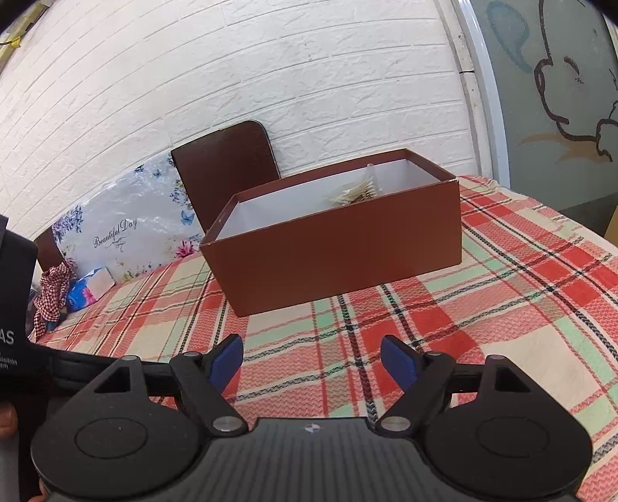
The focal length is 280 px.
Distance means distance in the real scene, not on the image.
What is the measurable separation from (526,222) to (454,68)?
0.453 meters

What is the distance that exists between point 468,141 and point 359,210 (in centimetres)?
52.9

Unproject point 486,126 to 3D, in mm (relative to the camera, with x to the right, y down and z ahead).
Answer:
(422, -357, 541)

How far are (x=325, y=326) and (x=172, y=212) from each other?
0.496 metres

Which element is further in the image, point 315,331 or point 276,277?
point 276,277

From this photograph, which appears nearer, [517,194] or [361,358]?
[361,358]

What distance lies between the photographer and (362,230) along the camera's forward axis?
0.282m

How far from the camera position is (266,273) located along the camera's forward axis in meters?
0.309

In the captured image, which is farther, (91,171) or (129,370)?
(91,171)

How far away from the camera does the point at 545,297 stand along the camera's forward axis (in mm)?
200

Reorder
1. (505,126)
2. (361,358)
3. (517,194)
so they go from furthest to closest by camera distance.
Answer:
(505,126)
(517,194)
(361,358)

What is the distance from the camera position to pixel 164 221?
59.9 centimetres

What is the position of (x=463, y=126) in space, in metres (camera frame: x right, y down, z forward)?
(0.364, -0.353, 0.562)

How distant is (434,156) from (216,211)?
0.520 meters

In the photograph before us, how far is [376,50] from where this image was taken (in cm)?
47.9

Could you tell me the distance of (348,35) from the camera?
1.510ft

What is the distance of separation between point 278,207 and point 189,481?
0.440 m

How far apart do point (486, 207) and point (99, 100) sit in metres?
0.864

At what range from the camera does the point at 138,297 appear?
20.01 inches

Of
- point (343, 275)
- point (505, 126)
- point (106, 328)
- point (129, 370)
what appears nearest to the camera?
point (129, 370)

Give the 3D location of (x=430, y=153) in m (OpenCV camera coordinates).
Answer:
(0.275, -0.279, 0.593)

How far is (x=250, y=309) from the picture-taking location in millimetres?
339

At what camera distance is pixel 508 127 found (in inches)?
21.04
